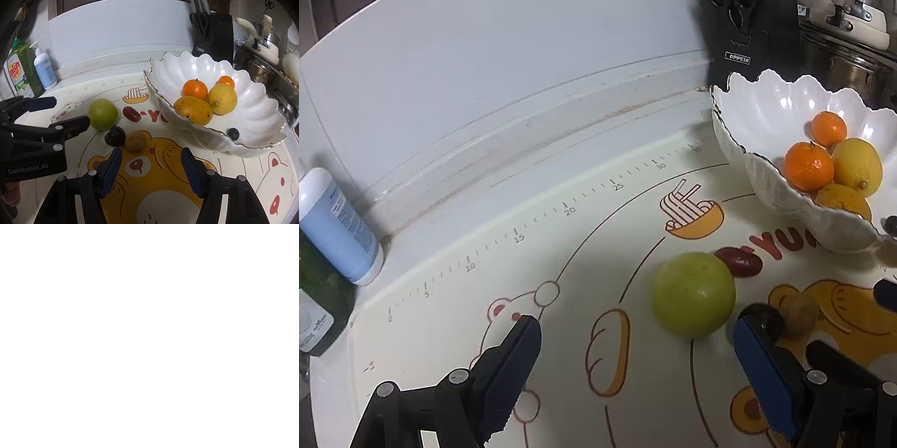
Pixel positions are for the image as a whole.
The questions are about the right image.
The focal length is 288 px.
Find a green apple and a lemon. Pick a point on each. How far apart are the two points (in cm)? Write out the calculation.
Green apple: pixel (693, 294), depth ≈ 13.8 cm
Lemon: pixel (858, 166), depth ≈ 18.3 cm
Gap across the image ≈ 18.3 cm
Depth gap = 18.3 - 13.8 = 4.5 cm
Distance = sqrt(gap across the image^2 + depth gap^2) = sqrt(18.3^2 + 4.5^2) = 18.8 cm
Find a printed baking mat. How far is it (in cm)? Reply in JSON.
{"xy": [565, 261], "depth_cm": 20.7}
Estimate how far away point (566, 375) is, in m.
0.153
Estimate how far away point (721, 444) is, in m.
0.120
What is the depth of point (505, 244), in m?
0.223
